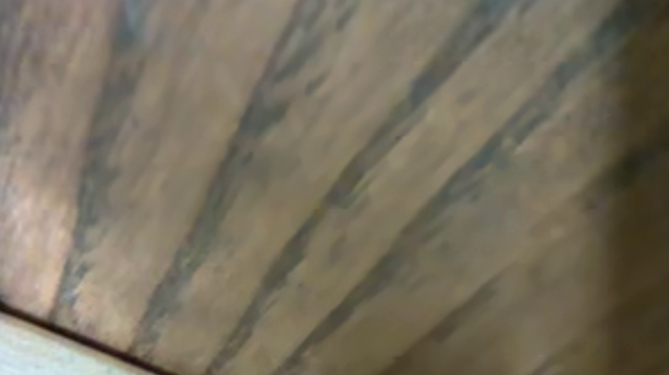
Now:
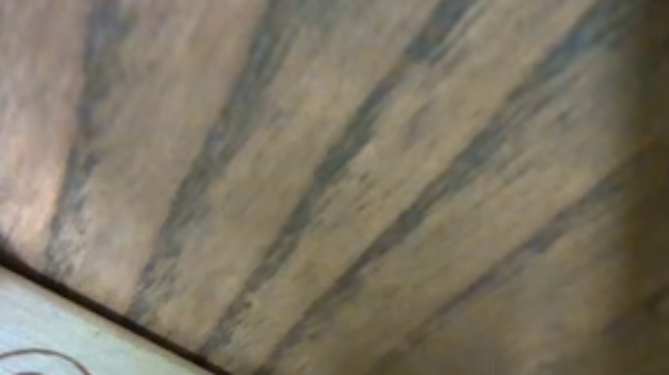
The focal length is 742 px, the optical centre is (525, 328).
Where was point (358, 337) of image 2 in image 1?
[354, 357]
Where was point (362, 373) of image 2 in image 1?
out of view
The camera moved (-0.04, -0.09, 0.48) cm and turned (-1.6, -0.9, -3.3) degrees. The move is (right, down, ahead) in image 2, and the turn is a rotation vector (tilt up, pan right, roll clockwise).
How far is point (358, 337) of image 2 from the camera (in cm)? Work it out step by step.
In image 1: (354, 357)
Lens distortion: small
Without the rotation = (354, 357) rotated by (1.6, 0.9, 3.3) degrees = (366, 327)
Parallax in y = 327 - 337 = -10 px
Pixels from centre = 327 - 328 = -1 px
Depth = (focal length * move down - pixels from centre * move ahead) / parallax = (742 * (-0.09) - (-1) * 0.48) / (-10) = (-66.78 - (-0.48)) / (-10) = -66.3 / (-10) = 6.6 cm
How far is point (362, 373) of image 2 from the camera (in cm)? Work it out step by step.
In image 1: out of view, so can't triangulate
Depth by eye: about 7.2 cm
